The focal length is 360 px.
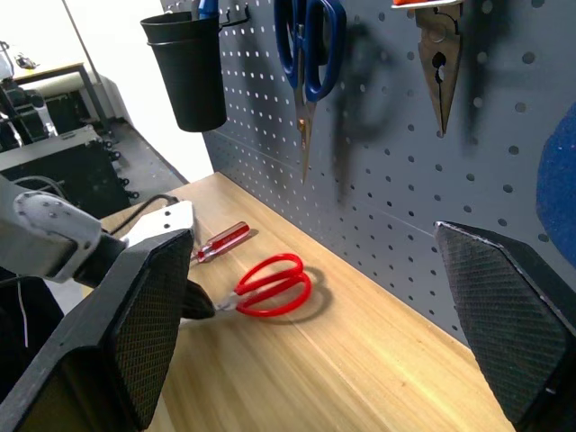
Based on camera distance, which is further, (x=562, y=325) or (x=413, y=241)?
(x=413, y=241)

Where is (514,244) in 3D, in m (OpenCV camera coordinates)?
(0.050, 0.006, 0.076)

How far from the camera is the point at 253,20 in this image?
0.368m

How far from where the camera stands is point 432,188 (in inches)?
10.20

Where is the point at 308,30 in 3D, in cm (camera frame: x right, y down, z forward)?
(1.7, -13.1, 24.9)

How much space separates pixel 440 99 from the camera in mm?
202

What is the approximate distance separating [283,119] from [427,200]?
19.9cm

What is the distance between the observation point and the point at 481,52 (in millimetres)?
188

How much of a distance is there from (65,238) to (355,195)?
0.869ft

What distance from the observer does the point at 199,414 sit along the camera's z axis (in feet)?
1.026

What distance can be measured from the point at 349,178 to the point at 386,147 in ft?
0.218

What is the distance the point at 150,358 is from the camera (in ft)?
0.235

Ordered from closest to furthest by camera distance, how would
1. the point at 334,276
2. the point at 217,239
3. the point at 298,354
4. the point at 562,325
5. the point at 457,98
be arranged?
the point at 562,325 < the point at 457,98 < the point at 298,354 < the point at 334,276 < the point at 217,239

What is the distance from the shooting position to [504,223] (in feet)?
0.724

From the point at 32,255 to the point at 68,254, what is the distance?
2.6cm

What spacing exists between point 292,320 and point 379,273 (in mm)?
105

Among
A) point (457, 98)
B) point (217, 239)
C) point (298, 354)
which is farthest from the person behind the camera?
point (217, 239)

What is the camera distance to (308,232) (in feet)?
1.593

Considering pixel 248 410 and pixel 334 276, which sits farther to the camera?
pixel 334 276

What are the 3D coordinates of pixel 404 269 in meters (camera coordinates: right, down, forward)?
(0.113, 0.050, 0.332)

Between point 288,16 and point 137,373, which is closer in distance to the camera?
point 137,373

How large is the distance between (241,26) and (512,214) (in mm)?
335

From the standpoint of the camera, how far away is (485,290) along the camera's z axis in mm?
80
